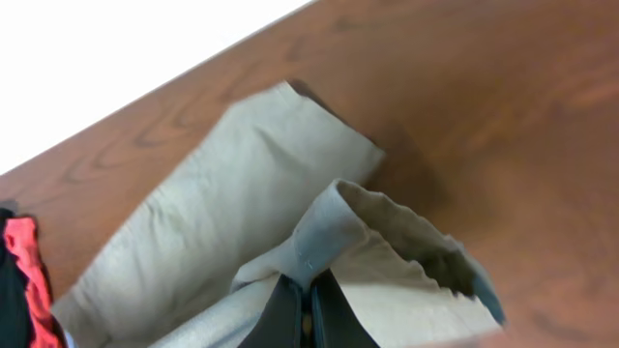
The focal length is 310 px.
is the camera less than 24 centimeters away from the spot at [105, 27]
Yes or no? No
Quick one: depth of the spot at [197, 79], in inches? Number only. 23
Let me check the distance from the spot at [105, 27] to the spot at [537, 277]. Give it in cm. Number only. 66
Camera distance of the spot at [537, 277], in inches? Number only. 12
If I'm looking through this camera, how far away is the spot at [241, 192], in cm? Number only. 47
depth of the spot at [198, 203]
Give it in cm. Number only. 50
